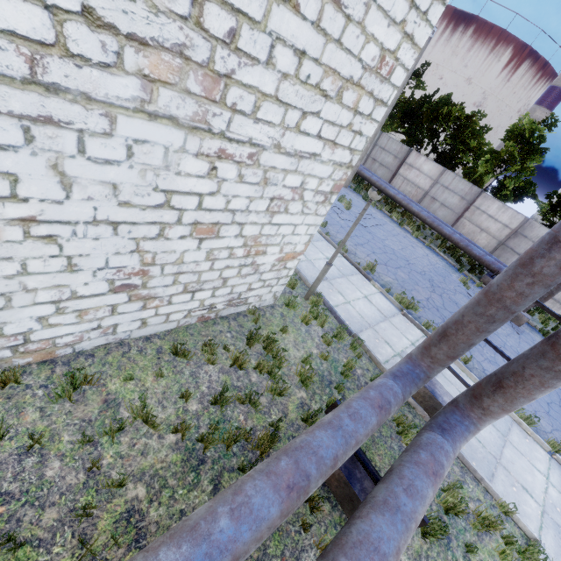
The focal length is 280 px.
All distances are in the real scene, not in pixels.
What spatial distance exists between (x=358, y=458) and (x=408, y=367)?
1890 millimetres

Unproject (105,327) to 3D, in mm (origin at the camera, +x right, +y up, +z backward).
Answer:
(-2715, -728, -4355)

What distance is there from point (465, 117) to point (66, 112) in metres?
26.6

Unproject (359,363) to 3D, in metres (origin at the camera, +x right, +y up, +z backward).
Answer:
(1.93, -2.02, -6.83)

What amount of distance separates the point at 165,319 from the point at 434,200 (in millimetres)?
20703

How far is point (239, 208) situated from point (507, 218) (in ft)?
63.3

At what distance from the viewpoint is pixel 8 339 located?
3.54 meters

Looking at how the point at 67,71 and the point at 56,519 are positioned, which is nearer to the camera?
the point at 67,71

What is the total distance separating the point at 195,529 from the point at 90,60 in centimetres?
404

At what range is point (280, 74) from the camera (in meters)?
3.18

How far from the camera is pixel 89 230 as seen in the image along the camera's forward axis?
317 cm

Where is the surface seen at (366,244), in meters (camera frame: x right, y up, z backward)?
(3.99, 1.64, -12.95)

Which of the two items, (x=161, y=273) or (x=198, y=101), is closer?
(x=198, y=101)

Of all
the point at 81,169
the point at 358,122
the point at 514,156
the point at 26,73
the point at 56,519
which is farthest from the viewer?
the point at 514,156

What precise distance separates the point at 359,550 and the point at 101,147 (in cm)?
475

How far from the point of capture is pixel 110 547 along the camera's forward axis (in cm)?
304

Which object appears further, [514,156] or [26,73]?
[514,156]

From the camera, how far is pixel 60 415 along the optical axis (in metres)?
3.71

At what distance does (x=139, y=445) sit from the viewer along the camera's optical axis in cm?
382

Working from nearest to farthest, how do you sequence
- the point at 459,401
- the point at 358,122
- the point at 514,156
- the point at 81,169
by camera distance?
the point at 81,169 < the point at 358,122 < the point at 459,401 < the point at 514,156

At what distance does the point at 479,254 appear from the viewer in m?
15.8

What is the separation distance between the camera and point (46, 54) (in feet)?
6.82

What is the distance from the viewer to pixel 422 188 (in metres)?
20.3
